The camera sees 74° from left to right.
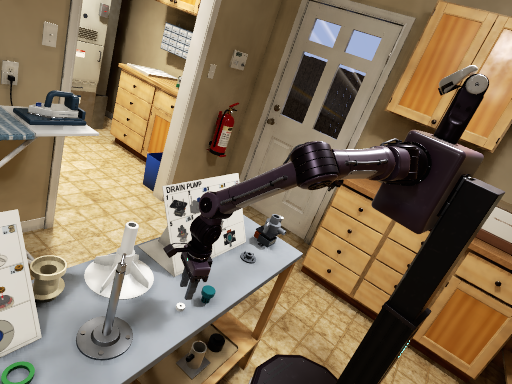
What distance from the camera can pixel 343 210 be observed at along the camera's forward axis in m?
2.490

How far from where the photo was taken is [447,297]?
7.230 ft

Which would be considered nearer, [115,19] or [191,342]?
[191,342]

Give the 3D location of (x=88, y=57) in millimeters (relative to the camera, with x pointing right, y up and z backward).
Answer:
(-1743, 1399, -3541)

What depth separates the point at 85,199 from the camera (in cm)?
274.0

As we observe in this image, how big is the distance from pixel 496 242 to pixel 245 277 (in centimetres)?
175.2

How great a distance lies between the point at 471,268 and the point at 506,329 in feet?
1.321

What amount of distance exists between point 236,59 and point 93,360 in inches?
106.06

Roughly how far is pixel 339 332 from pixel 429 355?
2.259ft

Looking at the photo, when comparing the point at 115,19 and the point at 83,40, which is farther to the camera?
the point at 115,19

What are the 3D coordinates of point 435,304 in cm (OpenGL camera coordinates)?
(118.6, -74.3, -224.9)

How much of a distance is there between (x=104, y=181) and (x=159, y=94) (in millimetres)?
1012

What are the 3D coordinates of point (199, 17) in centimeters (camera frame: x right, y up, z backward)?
(-43.0, 132.8, -259.2)

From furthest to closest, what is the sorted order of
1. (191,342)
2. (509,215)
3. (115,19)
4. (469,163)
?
(115,19)
(509,215)
(191,342)
(469,163)

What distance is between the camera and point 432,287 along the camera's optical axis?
3.367 feet

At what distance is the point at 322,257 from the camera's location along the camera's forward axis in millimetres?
2637

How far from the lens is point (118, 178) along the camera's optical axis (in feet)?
10.644

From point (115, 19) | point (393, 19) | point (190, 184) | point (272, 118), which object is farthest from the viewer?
point (115, 19)

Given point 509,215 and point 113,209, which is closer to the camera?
point 509,215

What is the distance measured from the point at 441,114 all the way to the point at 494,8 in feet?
2.696

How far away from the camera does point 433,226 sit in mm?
1076

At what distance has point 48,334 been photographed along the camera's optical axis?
80.1 centimetres

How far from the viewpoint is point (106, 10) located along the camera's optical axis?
3.421 m
